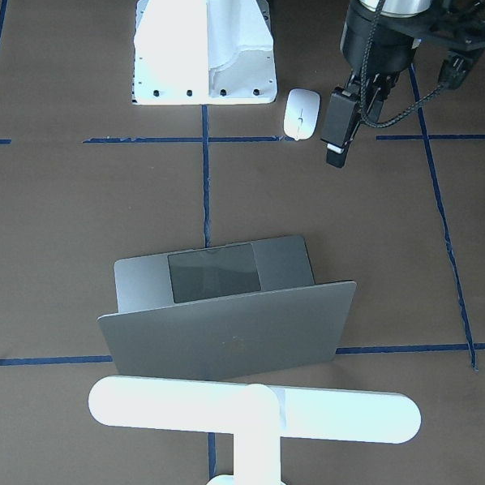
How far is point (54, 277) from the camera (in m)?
0.878
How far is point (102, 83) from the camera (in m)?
1.034
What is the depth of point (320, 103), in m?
1.037
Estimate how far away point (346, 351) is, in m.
0.845
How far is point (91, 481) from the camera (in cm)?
75.7
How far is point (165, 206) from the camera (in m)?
0.936
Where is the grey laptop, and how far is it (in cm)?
(246, 310), 66.4 cm
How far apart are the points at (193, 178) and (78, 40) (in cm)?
38.8
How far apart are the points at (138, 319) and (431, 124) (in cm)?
69.3
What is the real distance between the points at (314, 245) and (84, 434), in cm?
45.6
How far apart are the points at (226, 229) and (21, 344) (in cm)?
36.2
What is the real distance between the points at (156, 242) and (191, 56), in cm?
35.9
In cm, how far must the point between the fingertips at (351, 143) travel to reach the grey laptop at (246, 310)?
23.2
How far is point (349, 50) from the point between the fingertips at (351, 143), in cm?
12.9
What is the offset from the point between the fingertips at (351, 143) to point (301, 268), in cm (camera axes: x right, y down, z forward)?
-3.7, 14.0, 23.0
